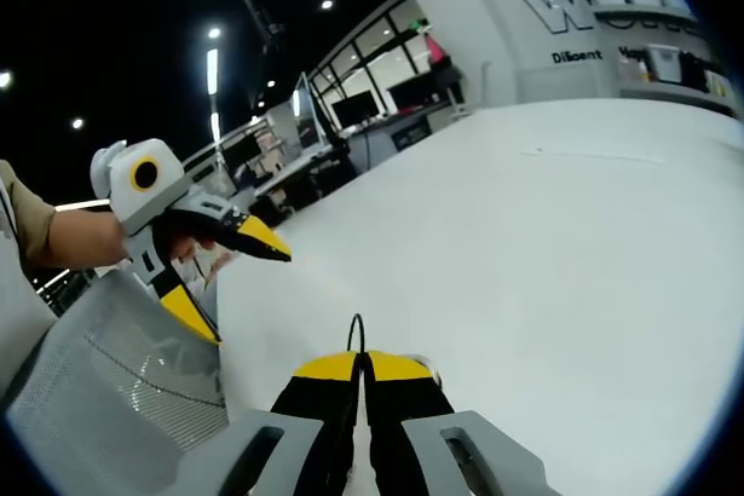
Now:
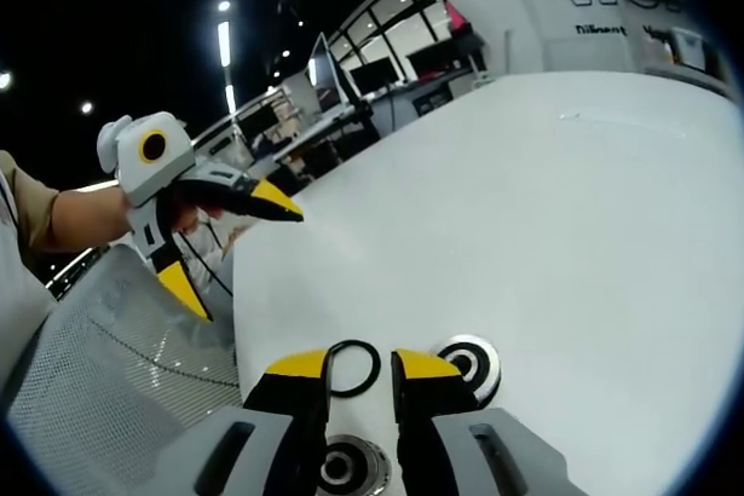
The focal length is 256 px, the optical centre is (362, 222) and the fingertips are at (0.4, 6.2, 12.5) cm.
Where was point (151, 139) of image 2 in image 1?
[143, 167]
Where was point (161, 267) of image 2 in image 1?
[163, 292]
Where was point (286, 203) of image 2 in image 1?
[272, 242]
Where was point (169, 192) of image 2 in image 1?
[163, 221]
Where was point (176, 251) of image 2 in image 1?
[176, 277]
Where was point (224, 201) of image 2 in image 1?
[216, 235]
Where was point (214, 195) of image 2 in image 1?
[207, 232]
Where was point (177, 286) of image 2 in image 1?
[181, 309]
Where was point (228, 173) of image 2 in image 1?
[218, 206]
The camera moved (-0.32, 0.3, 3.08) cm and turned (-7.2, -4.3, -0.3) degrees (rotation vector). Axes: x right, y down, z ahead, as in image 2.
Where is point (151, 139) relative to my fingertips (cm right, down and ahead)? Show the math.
Same point in image 1: (143, 167)
Lens distortion: too large to triangulate
Estimated depth ≈ 15.3 cm
Right of the camera ≈ -17.8 cm
Down from the camera ≈ -7.0 cm
Offset = (right, down, depth) - fingertips = (-17.8, -7.0, 15.3) - (0.4, 6.2, 12.5) = (-18.2, -13.2, 2.8) cm
Between the fingers? no
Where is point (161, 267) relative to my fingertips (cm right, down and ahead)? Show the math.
Same point in image 1: (163, 292)
Lens distortion: too large to triangulate
Estimated depth ≈ 13.7 cm
Right of the camera ≈ -14.1 cm
Down from the camera ≈ 3.2 cm
Offset = (right, down, depth) - fingertips = (-14.1, 3.2, 13.7) - (0.4, 6.2, 12.5) = (-14.5, -3.0, 1.2) cm
Between the fingers? no
